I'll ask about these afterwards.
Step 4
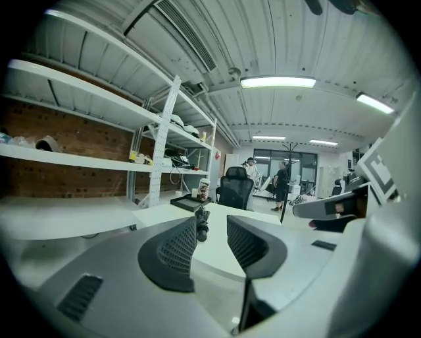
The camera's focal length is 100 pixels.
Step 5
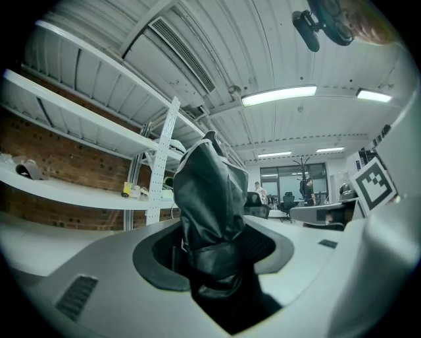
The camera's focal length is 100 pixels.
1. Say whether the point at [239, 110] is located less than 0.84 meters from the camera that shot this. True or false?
false
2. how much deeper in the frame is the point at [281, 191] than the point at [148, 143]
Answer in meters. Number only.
3.50
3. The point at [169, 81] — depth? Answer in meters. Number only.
1.09
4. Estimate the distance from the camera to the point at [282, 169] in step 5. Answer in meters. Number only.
4.35
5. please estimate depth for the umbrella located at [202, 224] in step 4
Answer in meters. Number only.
0.40
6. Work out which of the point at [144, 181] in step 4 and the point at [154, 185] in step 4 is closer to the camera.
point at [154, 185] in step 4
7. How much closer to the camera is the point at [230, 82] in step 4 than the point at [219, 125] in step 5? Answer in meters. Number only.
0.95
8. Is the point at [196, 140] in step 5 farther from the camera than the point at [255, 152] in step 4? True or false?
false
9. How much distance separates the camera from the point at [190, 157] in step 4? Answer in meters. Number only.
1.89
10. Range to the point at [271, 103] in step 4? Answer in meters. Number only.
2.05
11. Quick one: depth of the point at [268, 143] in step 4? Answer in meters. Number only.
4.66
